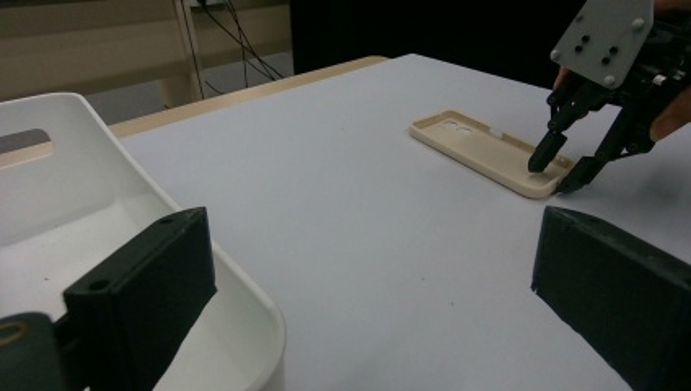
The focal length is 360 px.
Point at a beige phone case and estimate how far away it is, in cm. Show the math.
Location: (481, 147)
Opposite edges: (414, 121), (559, 182)
Size in pixels = sqrt((559 - 414)**2 + (182 - 121)**2) = 157 px
Actual size ~ 16.9 cm
Depth = focal length * actual size / size in pixels = 360 * 16.9 / 157 = 38.8 cm
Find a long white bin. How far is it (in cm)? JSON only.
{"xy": [74, 105], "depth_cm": 25.1}
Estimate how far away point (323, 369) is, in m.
0.190
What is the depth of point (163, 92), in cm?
199.2
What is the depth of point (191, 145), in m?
0.385
